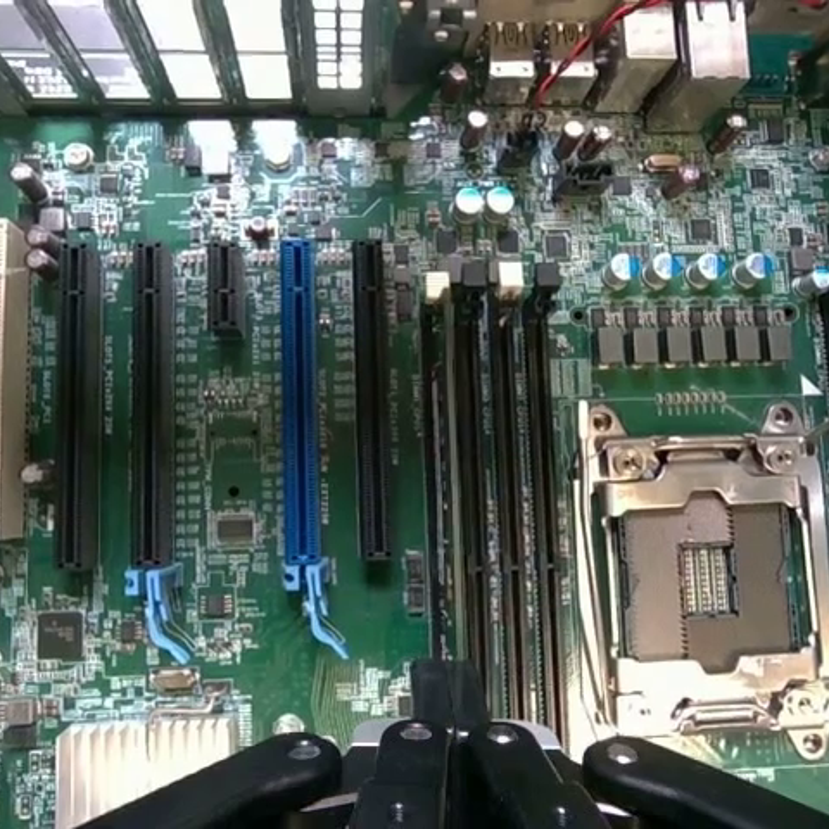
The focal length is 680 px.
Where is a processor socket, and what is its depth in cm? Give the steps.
Location: (707, 594)
Edges: (704, 437), (718, 730)
Size in pixels = sqrt((718 - 704)^2 + (730 - 437)^2) = 293 px
Actual size ≈ 8.3 cm
Depth = focal length * actual size / size in pixels = 680 * 8.3 / 293 = 19.3 cm
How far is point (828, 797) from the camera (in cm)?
19.2
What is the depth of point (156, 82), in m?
0.188
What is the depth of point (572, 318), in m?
0.203
